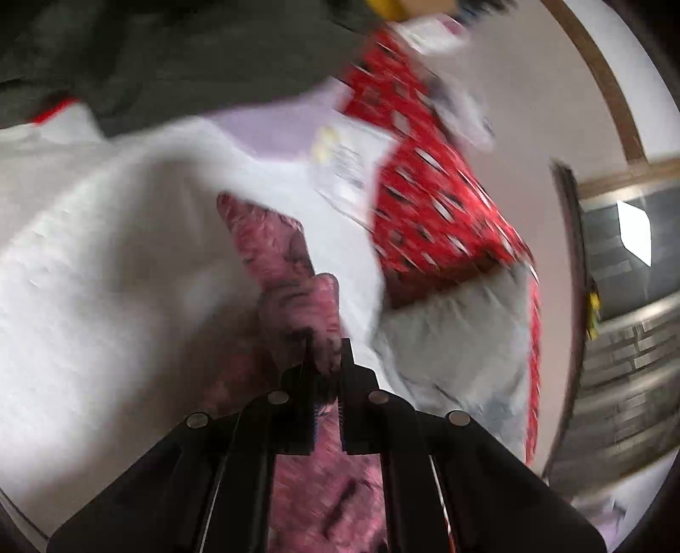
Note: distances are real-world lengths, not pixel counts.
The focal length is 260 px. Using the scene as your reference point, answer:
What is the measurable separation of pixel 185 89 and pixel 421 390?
0.47m

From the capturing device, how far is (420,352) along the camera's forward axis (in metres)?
0.35

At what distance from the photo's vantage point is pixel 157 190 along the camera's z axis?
0.557 feet

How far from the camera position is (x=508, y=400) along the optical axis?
0.36 m

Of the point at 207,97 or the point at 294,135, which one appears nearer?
the point at 207,97

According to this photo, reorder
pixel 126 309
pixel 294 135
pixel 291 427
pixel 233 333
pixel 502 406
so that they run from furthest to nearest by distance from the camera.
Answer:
pixel 502 406
pixel 294 135
pixel 233 333
pixel 126 309
pixel 291 427

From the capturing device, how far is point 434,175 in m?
0.39

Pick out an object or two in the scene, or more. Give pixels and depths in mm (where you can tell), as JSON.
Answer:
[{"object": "dark grey-green jacket", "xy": [179, 55]}, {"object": "red patterned blanket", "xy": [434, 200], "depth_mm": 400}]

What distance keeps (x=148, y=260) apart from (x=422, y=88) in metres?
0.48

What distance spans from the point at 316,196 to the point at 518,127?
55.1 cm

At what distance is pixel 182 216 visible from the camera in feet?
0.61

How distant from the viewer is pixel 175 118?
6.59 inches

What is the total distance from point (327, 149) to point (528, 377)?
55.4 cm

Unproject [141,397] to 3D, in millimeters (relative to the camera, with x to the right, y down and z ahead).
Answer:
(-129, 84, 133)

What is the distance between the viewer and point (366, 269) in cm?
40.7

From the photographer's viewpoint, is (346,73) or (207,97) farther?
(346,73)

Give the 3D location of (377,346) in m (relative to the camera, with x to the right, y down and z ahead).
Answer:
(0.072, 0.099, 0.360)

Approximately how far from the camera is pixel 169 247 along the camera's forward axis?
174 millimetres
